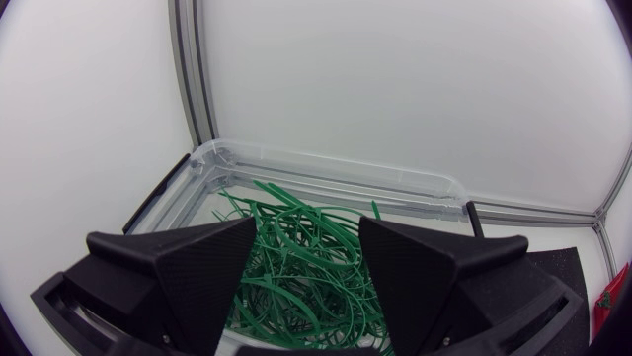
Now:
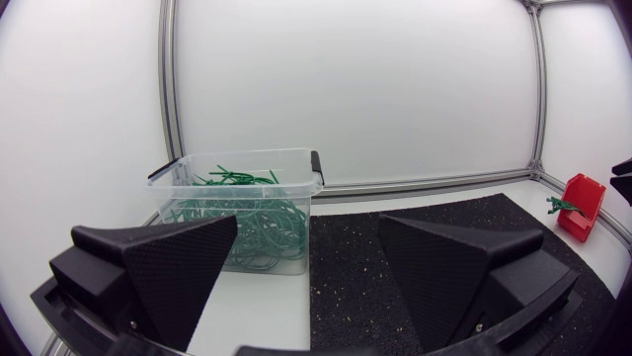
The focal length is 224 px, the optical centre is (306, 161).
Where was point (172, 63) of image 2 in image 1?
out of view
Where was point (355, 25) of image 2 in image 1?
out of view
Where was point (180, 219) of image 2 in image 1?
hidden
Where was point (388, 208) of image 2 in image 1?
hidden
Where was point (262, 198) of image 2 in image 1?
out of view
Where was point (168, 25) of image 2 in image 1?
out of view
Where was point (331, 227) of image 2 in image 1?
hidden
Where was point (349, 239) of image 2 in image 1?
hidden
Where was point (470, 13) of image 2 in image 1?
out of view
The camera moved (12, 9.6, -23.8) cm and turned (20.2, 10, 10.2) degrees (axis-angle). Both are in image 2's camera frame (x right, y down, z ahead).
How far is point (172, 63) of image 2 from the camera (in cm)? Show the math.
In image 1: out of view, so can't triangulate
Depth by eye ≈ 48.6 cm
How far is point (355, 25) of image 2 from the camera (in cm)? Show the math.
In image 1: out of view, so can't triangulate
Depth by eye ≈ 49.1 cm
